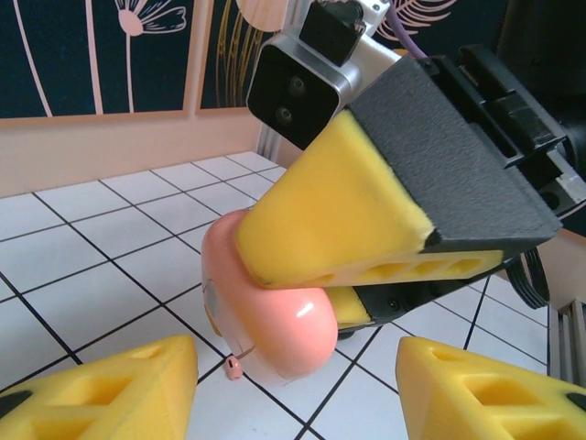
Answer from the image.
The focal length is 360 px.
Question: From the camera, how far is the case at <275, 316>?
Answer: roughly 9.2 centimeters

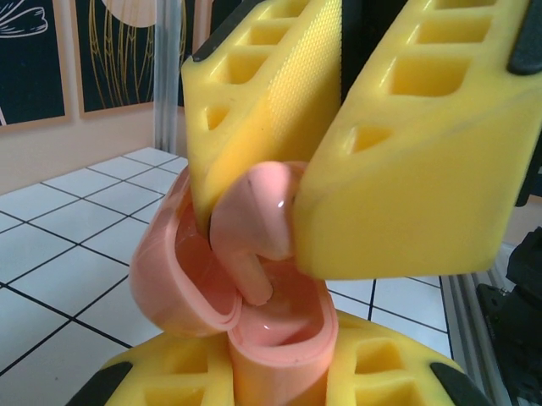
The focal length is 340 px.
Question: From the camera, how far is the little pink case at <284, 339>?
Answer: roughly 6.6 centimeters

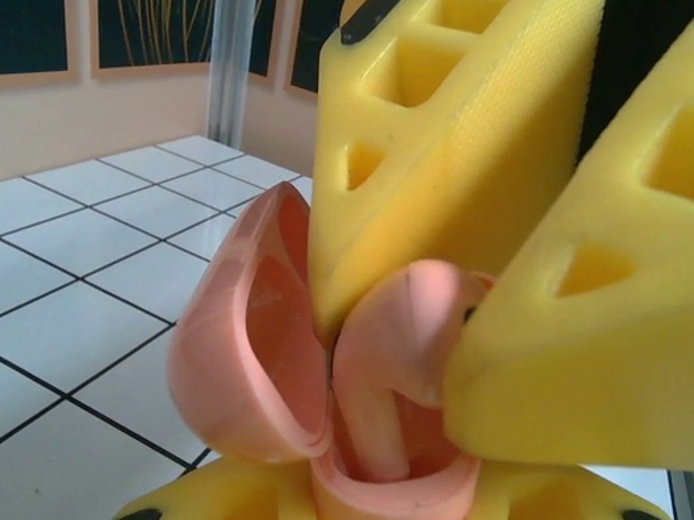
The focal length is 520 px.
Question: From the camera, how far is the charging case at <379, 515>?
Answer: roughly 5.6 centimeters

